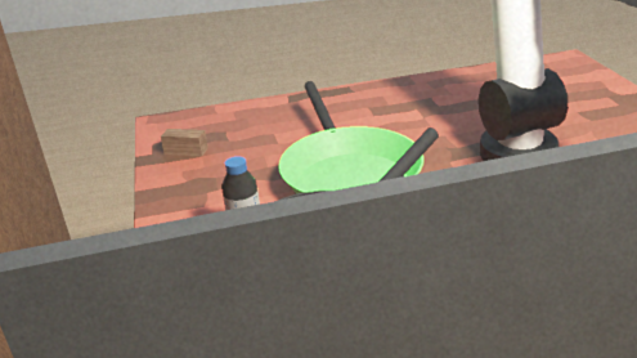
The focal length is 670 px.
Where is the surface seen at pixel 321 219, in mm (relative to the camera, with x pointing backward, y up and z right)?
(-448, -27, 2)

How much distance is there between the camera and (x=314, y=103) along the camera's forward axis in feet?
4.232

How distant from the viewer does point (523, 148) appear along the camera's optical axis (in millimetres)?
1124

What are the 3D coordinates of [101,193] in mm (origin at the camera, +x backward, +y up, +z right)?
(-2533, -52, -788)

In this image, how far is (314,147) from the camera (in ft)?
3.954

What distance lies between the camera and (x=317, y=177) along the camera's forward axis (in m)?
1.160

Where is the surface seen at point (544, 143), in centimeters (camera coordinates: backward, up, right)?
(-113.6, 6.1, 39.2)

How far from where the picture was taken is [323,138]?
1.214 m

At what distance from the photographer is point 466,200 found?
468 mm

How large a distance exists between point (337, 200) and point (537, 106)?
0.724 meters

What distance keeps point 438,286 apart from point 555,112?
688 millimetres

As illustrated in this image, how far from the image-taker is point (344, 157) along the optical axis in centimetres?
121.1

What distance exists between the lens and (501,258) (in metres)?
0.504

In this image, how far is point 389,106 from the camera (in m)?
1.391
